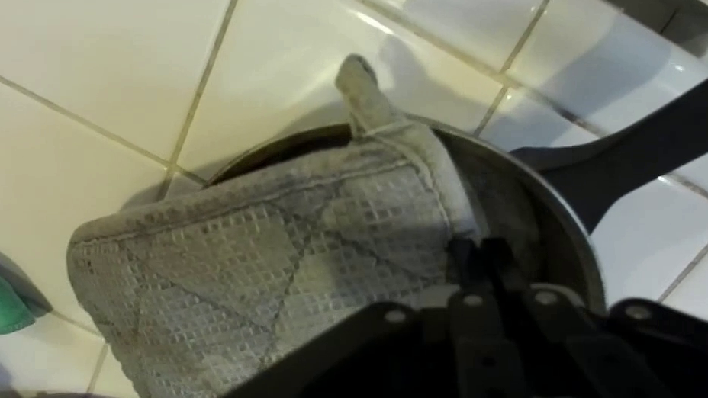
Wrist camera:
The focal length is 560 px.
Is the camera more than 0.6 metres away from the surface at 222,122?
No.
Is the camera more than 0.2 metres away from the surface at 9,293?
Yes.
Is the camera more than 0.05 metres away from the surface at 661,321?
Yes.
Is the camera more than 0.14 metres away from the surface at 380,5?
Yes.
